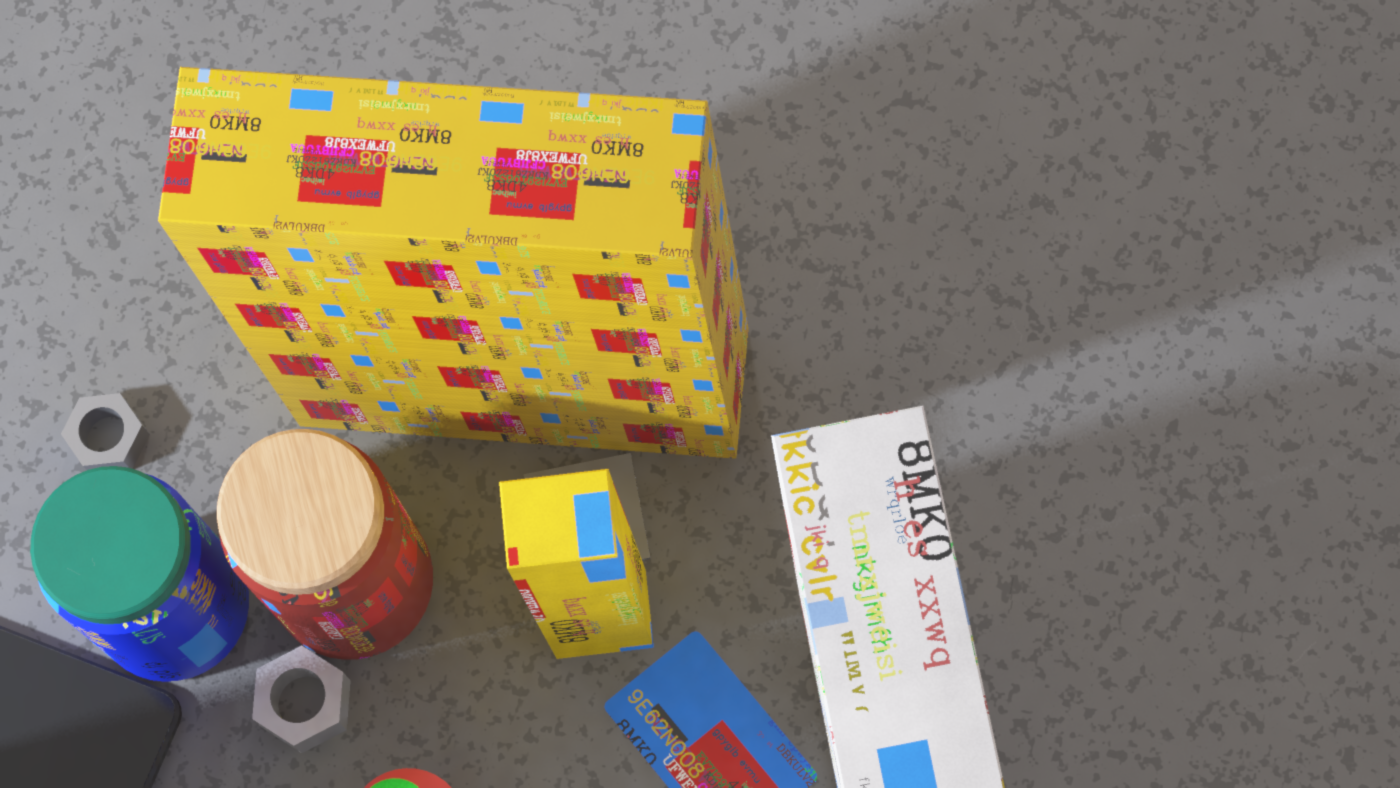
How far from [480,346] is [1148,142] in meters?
0.352

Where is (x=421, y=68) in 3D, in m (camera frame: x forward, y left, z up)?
(1.580, 0.130, 0.152)

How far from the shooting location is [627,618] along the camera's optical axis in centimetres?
143.4

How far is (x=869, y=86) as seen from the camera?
61.52 inches

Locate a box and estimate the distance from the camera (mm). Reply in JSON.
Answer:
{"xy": [577, 563], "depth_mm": 1328}

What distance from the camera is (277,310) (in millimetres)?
1355

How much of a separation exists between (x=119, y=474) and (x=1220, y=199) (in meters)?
0.511

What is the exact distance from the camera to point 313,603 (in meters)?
1.388

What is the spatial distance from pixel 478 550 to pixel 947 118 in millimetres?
293

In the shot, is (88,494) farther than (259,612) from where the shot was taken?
No

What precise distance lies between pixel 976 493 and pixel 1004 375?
5.6 centimetres

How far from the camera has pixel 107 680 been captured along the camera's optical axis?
59.13 inches

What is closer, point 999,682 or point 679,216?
point 679,216

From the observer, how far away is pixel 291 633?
4.870 ft

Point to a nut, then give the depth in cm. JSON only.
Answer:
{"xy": [285, 674], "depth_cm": 149.0}

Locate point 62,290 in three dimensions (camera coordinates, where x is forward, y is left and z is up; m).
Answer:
(1.562, 0.294, 0.048)

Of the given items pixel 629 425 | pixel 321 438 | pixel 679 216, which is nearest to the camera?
pixel 679 216

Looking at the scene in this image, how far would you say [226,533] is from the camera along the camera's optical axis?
4.520ft

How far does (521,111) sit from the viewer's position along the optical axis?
125.5 centimetres
